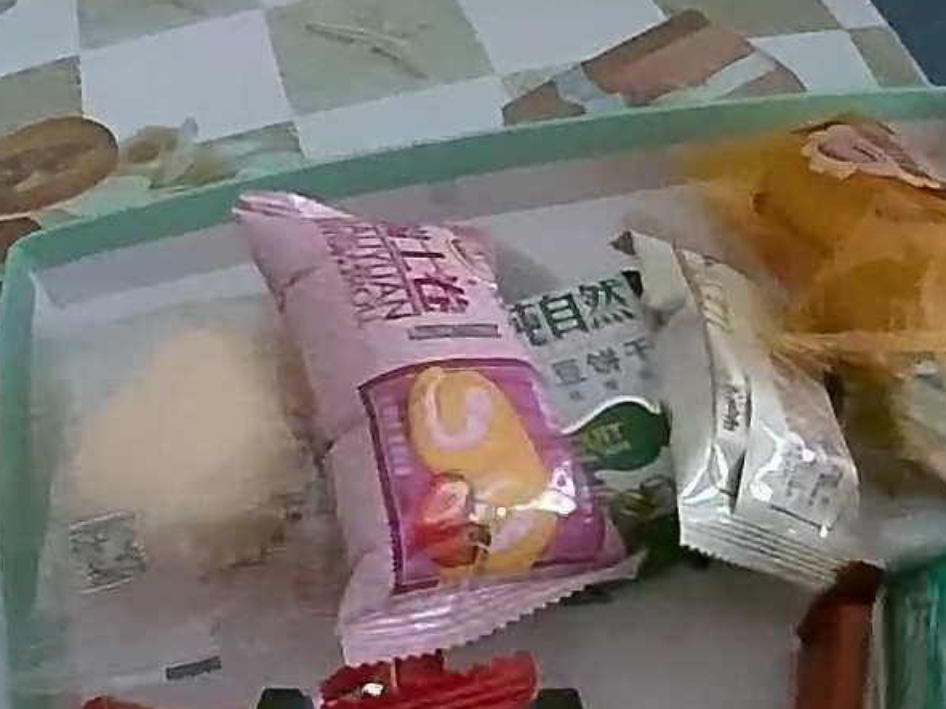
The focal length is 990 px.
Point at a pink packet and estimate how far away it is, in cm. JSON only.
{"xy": [473, 519], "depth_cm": 17.5}
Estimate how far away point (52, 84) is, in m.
0.31
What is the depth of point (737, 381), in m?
0.19
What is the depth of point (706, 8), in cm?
31.1
